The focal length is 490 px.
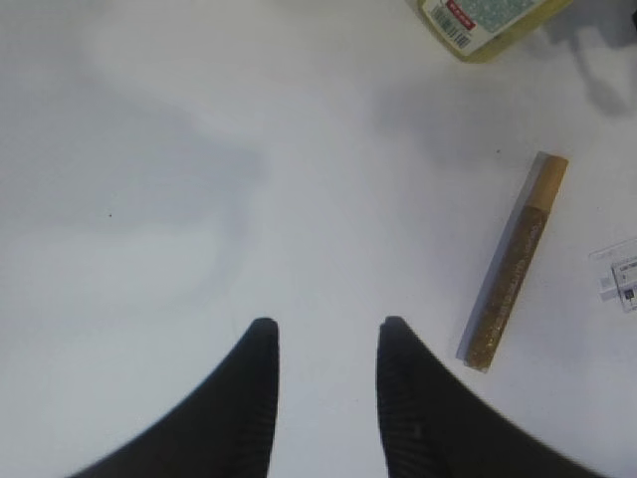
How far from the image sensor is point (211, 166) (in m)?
0.28

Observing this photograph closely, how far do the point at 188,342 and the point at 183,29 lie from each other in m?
0.17

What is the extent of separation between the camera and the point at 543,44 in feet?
0.94

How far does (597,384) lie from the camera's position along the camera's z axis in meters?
0.30

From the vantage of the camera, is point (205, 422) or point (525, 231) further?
point (525, 231)

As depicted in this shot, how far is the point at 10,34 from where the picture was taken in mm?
264

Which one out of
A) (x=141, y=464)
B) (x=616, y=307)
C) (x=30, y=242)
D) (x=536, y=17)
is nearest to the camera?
(x=141, y=464)

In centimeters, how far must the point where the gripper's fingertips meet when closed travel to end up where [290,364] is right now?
16.9

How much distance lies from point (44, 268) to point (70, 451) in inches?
4.02

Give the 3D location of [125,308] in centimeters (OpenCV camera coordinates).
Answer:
(-10.7, 4.7, 27.3)

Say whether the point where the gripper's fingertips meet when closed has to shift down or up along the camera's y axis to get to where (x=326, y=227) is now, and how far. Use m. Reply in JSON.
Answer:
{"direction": "up", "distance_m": 0.029}

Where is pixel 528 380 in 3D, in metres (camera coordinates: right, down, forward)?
(0.124, 0.094, 0.292)

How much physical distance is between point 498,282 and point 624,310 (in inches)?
3.27

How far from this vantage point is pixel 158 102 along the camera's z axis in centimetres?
27.2

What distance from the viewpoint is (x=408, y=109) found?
28.2 centimetres

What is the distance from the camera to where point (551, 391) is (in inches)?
11.56

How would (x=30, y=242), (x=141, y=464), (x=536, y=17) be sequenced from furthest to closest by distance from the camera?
(x=30, y=242) > (x=536, y=17) > (x=141, y=464)

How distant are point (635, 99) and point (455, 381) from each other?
0.28 m

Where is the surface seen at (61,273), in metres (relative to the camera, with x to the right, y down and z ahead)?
(-0.141, 0.028, 0.270)

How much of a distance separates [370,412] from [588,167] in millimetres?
192

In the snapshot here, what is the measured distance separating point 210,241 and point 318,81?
109 millimetres

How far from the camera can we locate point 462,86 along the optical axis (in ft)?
0.93

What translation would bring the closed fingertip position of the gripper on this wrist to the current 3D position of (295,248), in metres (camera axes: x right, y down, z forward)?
(-0.015, -0.017, 0.159)

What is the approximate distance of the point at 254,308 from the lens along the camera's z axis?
0.914 feet

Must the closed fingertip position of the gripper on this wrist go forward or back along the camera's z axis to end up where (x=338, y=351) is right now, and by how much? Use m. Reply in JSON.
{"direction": "forward", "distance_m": 0.162}

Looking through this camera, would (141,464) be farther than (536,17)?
No

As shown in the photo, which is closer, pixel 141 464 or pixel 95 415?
pixel 141 464
